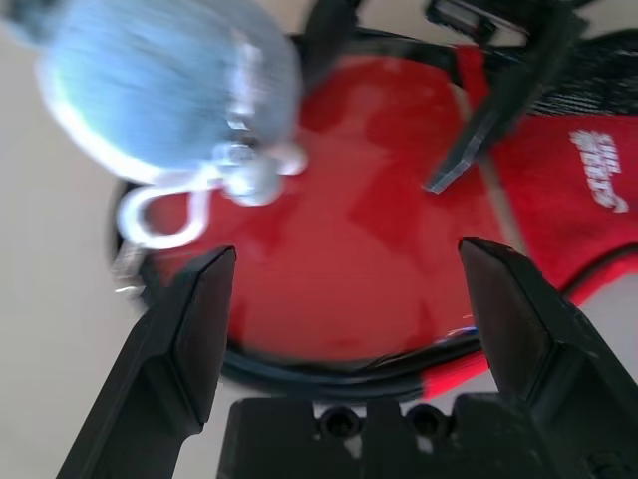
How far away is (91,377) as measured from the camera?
159mm

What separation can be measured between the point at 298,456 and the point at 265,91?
0.139m

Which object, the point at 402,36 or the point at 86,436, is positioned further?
the point at 402,36

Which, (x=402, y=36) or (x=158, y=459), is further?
(x=402, y=36)

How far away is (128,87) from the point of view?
144 mm

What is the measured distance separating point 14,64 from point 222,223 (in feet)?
0.573

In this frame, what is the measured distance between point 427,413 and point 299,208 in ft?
0.430

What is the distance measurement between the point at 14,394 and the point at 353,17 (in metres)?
0.224

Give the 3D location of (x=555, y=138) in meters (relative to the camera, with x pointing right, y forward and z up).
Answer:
(0.111, 0.185, 0.049)

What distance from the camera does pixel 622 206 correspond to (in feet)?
0.561

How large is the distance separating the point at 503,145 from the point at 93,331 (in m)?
0.204

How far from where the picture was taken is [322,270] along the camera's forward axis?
0.173m

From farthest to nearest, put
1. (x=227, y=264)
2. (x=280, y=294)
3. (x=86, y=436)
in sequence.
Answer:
(x=280, y=294) > (x=227, y=264) > (x=86, y=436)

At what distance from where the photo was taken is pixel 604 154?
181mm

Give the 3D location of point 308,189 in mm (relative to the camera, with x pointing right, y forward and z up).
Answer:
(-5, 187, 25)

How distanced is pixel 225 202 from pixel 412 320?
98 millimetres

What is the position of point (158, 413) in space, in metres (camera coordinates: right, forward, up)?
(-0.033, 0.079, -0.035)

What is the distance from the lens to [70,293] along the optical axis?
17.4 centimetres

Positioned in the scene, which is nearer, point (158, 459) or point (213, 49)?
point (158, 459)

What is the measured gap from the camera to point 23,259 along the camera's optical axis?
180mm

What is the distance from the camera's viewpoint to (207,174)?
0.517 feet

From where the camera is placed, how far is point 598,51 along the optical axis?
20.5 cm

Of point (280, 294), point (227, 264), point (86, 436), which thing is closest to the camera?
point (86, 436)
